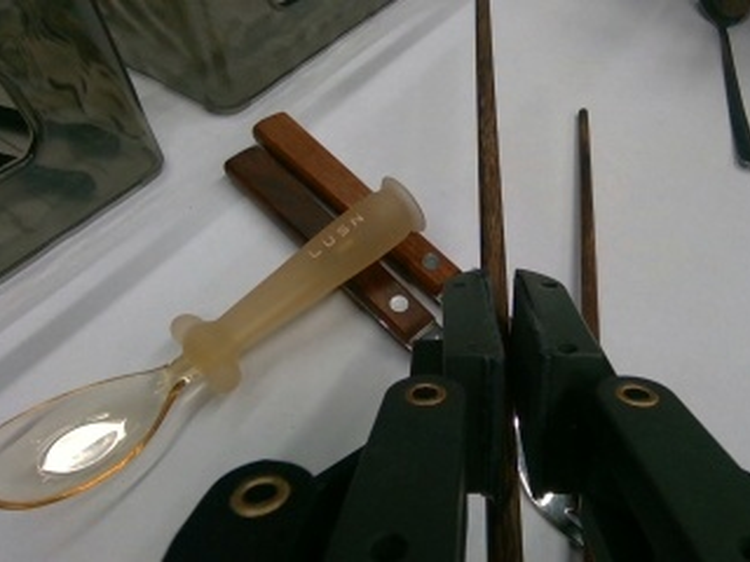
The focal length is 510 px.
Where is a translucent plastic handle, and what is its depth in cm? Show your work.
Pixel: (383, 216)
Edges: (190, 366), (401, 188)
Size in the image = sqrt((401 - 190)**2 + (366 - 188)**2) = 276 px
True size ~ 7.9 cm
Depth = focal length * true size / size in the image = 510 * 7.9 / 276 = 14.6 cm
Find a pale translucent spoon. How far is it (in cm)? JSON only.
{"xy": [73, 439], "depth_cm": 13.3}
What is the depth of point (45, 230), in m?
0.160
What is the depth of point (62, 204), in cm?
16.0
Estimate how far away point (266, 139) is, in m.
0.187
